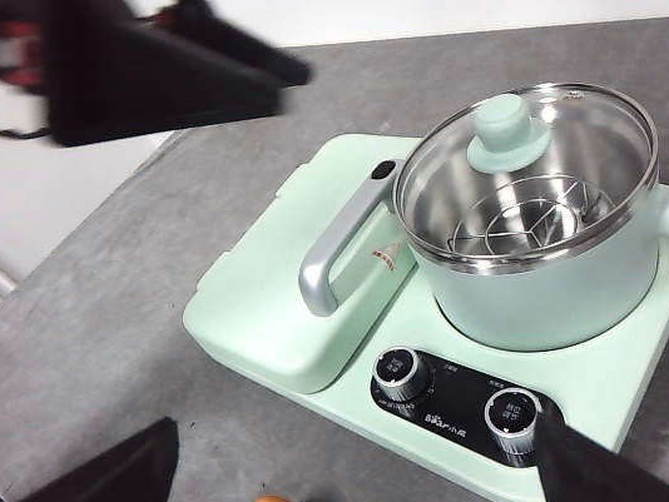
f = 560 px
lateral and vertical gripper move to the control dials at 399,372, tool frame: Right 0.028 m / down 0.108 m.
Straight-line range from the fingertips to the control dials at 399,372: 0.251 m.
